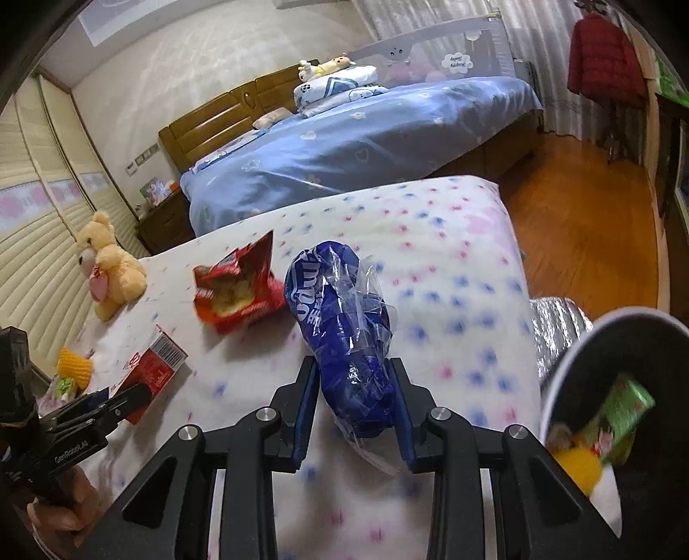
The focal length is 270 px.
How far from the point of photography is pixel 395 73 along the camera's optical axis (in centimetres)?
156.0

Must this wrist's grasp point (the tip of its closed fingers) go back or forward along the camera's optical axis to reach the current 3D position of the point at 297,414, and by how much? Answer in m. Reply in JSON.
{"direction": "back", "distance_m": 0.054}

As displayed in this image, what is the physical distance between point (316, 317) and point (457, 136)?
2.855 feet

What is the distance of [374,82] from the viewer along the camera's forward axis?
134.8 centimetres

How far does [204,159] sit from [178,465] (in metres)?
2.309

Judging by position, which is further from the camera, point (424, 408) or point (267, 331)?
point (267, 331)

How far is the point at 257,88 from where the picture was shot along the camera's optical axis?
1816mm

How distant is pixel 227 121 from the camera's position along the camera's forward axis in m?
1.823

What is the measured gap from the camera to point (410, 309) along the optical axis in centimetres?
16.4

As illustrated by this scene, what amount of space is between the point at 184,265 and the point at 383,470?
1.383ft

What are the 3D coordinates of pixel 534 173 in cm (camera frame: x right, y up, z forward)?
(99.5, 66.1, 105.6)

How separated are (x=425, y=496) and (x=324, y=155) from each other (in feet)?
1.957

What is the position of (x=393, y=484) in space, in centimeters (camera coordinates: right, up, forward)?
(2.1, -8.7, 9.9)

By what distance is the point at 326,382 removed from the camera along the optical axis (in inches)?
3.73

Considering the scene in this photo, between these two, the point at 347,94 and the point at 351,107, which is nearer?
the point at 351,107

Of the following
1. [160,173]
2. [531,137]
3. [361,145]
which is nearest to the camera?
[361,145]

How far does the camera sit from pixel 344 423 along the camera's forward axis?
9.4 centimetres

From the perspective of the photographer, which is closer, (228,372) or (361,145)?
(228,372)

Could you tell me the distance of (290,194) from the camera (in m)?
0.507

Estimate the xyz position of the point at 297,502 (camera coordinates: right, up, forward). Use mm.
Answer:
(-27, -106, 105)

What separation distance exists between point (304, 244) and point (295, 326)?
4.17 inches

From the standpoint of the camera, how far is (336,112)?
105.3cm

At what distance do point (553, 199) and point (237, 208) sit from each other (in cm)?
125.4

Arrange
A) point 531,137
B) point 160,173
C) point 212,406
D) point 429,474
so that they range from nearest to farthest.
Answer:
point 429,474, point 212,406, point 531,137, point 160,173

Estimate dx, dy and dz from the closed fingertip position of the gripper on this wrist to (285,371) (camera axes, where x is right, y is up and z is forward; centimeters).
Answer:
(-4.3, -1.3, 3.7)

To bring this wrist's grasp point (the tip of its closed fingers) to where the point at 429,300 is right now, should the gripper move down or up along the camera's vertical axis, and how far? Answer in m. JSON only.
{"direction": "up", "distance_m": 0.034}

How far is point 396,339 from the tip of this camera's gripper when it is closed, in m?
0.039
